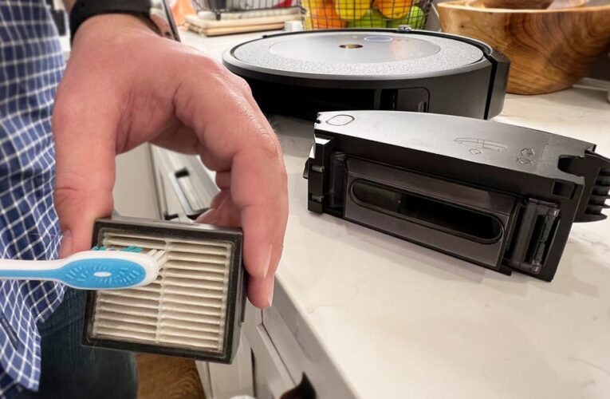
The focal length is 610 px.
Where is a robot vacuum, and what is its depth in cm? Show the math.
Position in the image: (371, 72)
Edge pixels: (226, 65), (505, 77)
Size in pixels = √((505 - 226)² + (77 - 65)²) = 279 px
Physical size ≈ 32.4 cm
Depth = focal length × physical size / size in pixels = 610 × 32.4 / 279 = 70.8 cm
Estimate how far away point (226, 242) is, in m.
0.449
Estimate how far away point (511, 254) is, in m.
0.521
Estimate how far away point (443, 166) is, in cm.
52.0
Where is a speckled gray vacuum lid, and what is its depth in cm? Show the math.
Position in the image: (356, 54)
Edge pixels: (230, 54), (481, 54)
Size in pixels = 481 - 230 = 251 px
Physical size ≈ 32.1 cm
Depth = focal length × physical size / size in pixels = 610 × 32.1 / 251 = 78.0 cm
